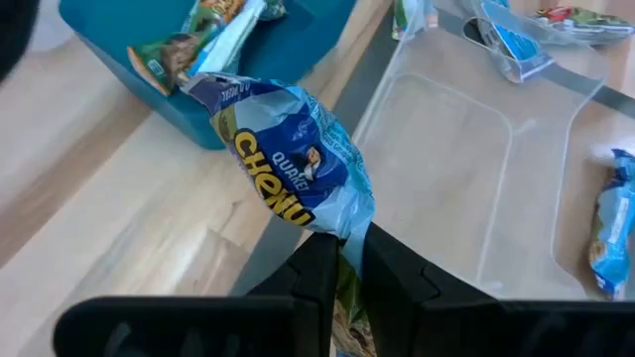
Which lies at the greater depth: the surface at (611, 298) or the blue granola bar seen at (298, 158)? The surface at (611, 298) is further away.
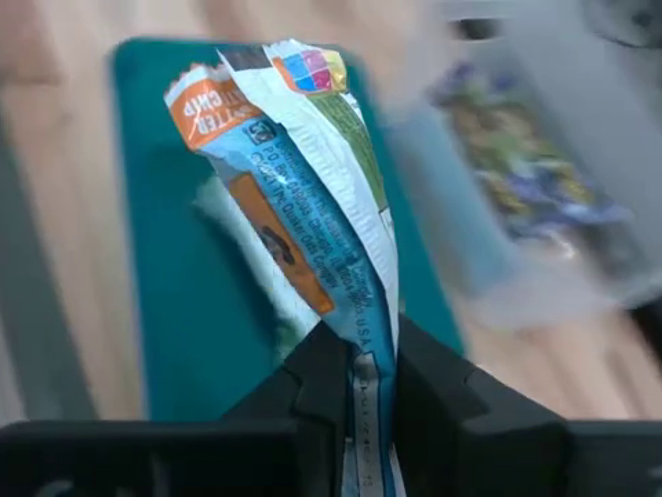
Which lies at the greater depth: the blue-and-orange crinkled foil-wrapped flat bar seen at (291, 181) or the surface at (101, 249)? The surface at (101, 249) is further away.
